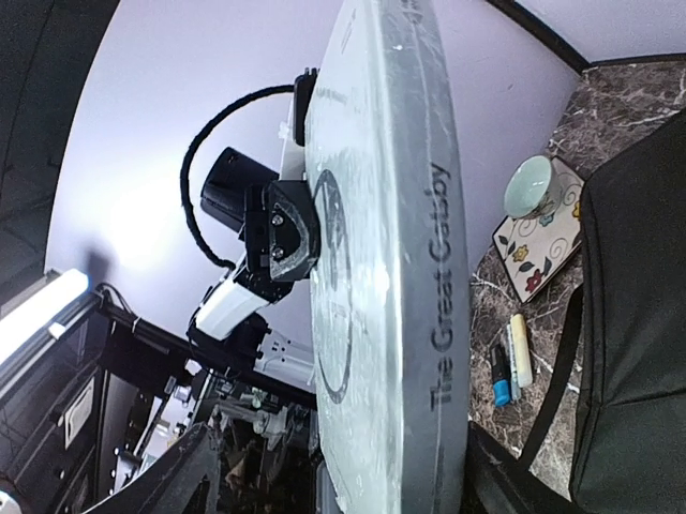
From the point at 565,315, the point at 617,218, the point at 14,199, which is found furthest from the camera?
the point at 14,199

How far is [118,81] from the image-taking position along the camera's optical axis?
23.87 inches

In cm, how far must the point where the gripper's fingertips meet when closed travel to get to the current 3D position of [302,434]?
126.6

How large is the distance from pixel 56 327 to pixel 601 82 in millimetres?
1164

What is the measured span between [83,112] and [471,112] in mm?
819

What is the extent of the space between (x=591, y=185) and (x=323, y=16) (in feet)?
1.790

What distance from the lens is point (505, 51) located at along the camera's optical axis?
2.030 feet

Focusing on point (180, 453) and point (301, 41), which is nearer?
point (180, 453)

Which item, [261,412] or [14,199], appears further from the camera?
[14,199]

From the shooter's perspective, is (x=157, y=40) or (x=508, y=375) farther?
(x=157, y=40)

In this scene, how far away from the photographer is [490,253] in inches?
27.32

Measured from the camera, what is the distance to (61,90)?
2.411 meters

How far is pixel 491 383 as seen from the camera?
52.5cm

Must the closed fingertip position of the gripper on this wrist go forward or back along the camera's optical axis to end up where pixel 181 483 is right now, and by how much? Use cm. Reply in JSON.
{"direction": "back", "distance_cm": 2.4}

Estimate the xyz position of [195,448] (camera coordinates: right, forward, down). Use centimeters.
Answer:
(-3.5, 7.9, 4.8)

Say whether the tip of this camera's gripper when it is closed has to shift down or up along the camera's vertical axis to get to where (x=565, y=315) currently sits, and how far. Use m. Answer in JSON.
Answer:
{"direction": "down", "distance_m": 0.029}

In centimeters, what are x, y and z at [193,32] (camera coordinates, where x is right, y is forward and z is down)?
(-26.9, 58.2, -43.4)

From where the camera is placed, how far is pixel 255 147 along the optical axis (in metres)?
0.658

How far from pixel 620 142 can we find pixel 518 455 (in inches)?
19.33

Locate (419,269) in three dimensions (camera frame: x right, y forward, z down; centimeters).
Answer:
(1.5, 6.4, 0.2)

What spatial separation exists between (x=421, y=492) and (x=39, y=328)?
763mm

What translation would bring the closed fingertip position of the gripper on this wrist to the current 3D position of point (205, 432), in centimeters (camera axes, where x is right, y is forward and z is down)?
(-3.5, -0.6, -0.5)

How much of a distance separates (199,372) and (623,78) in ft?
4.047

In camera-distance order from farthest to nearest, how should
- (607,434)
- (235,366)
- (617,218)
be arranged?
(235,366) → (617,218) → (607,434)

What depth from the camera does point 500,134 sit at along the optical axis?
0.679 meters

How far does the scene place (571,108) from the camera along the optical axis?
58.4cm

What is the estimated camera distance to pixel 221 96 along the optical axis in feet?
2.086
